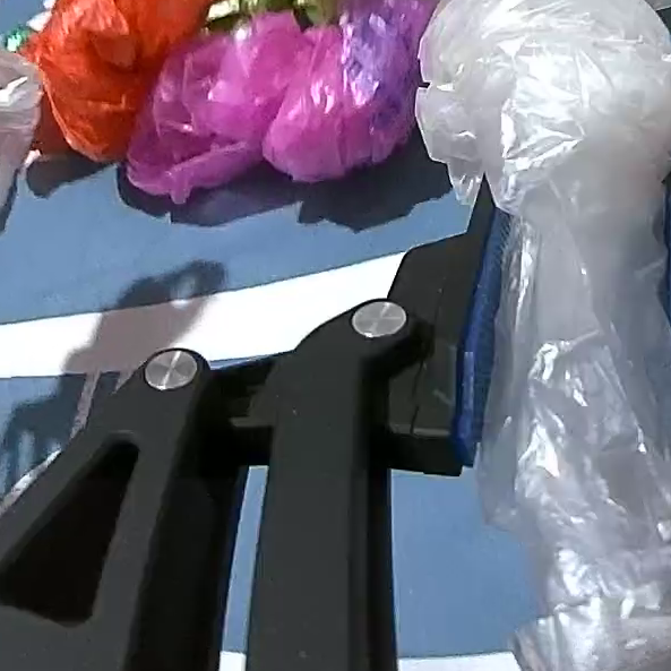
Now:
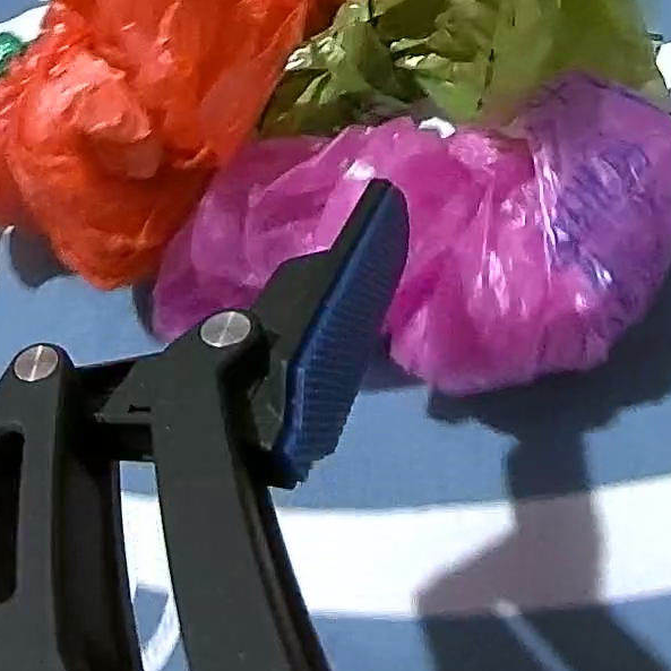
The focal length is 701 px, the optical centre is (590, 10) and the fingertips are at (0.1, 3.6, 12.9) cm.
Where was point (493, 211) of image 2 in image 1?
[317, 57]
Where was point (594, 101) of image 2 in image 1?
out of view
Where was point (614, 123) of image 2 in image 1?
out of view
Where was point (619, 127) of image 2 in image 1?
[391, 0]
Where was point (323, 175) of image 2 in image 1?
[227, 47]
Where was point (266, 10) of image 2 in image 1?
out of view
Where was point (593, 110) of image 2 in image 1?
out of view
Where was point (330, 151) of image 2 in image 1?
[230, 33]
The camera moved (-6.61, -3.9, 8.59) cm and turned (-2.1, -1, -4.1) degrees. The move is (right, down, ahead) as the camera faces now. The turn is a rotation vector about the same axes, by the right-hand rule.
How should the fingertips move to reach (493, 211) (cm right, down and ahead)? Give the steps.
In image 1: (317, 57)
Lens distortion: large, but it has little effect on this depth
Without the rotation = (317, 57) rotated by (2.1, 1, 4.1) degrees = (330, 12)
Parallax in y = 12 - 211 = -199 px
Pixels from centre = 12 - 10 = 2 px
Depth = (focal length · move down - pixels from centre · move ahead) / parallax = (701 · (-3.9) - 2 · 8.59) / (-199) = (-2733.9 - 17.18) / (-199) = -2751.08 / (-199) = 13.8 cm
Right of the camera ≈ -2.0 cm
Down from the camera ≈ 4.1 cm
From the fingertips = (right, down, depth) - fingertips = (-2.0, 4.1, 13.8) - (0.1, 3.6, 12.9) = (-2.1, 0.5, 0.9) cm
Between the fingers? maybe
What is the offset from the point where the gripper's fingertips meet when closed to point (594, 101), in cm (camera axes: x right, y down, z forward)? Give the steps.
In image 1: out of view, so can't triangulate
Depth by eye ≈ 14.2 cm
Right of the camera = (x - centre x) · depth / focal length = (594 - 590) · 14.2 / 701 = 0.1 cm
Down from the camera = (y - centre y) · depth / focal length = (101 - 10) · 14.2 / 701 = 1.8 cm
From the fingertips = (right, down, depth) - fingertips = (0.1, 1.8, 14.2) - (0.1, 3.6, 12.9) = (0.0, -1.8, 1.3) cm
Between the fingers? no
